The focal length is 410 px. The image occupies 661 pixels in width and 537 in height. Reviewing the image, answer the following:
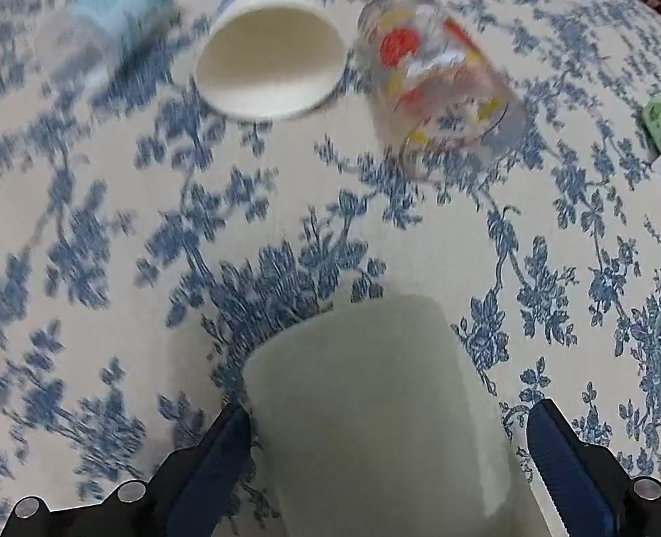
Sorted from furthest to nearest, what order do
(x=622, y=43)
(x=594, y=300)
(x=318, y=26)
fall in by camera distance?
(x=622, y=43) → (x=594, y=300) → (x=318, y=26)

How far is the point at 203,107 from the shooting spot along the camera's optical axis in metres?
0.20

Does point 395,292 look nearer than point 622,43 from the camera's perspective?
Yes

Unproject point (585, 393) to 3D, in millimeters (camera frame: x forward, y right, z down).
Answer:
(177, 133, 65)

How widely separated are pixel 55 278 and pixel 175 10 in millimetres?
195

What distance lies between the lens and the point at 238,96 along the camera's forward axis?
0.633 ft

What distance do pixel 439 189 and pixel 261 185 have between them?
0.298 ft

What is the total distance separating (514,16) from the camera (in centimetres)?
29.1

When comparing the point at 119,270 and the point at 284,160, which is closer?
the point at 119,270

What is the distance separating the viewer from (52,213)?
6.72 inches

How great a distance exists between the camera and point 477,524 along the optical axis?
0.275 feet

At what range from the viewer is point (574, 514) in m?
0.07

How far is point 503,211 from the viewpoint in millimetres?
207

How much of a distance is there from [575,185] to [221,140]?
21.5 cm

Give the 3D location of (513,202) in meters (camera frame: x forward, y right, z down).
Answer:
(0.210, 0.101, -0.038)

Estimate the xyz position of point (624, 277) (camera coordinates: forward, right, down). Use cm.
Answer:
(20.8, 18.2, 0.3)

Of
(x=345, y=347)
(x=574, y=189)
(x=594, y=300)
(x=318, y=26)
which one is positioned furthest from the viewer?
(x=574, y=189)

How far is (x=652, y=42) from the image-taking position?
366 millimetres

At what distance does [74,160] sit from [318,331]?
0.17 metres

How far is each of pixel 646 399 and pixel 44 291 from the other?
1.080 feet

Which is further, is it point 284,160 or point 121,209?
point 284,160

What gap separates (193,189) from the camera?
184 mm

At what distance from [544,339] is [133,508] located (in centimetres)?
19.1
